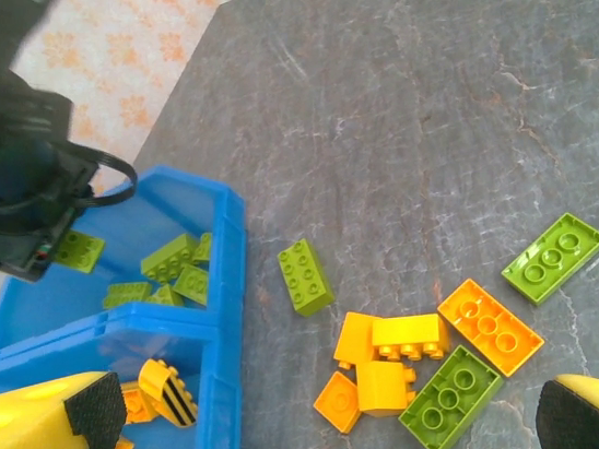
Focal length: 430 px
If a crop mistakenly cut the striped brick at pixel 167,392 out of the photo, which half was kept, right or left?
Right
If the image were mistakenly rotated a full 360 degrees, which side of centre would the flat orange plate at pixel 490,327 land on, right or left?
Right
